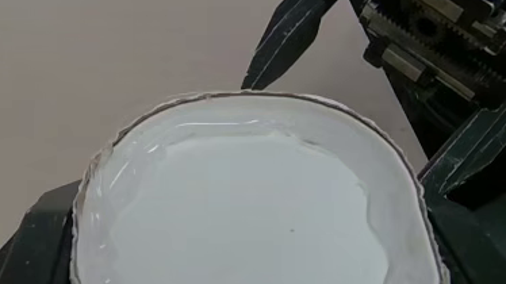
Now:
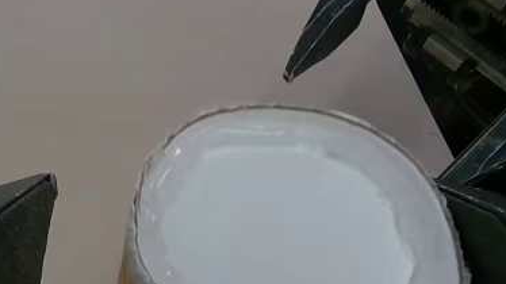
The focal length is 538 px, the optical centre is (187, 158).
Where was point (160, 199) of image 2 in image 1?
moved
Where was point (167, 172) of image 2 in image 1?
moved
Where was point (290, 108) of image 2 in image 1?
moved
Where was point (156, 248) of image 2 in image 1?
moved
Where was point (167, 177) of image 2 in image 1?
moved
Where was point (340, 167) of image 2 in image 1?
moved
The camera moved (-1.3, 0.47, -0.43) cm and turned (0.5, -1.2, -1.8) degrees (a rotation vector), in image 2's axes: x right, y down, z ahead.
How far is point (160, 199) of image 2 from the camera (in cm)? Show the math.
Match in image 1: it moved, so can't triangulate
Estimated depth ≈ 8.9 cm
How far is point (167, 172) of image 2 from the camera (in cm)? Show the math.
Match in image 1: it moved, so can't triangulate
Estimated depth ≈ 9.4 cm
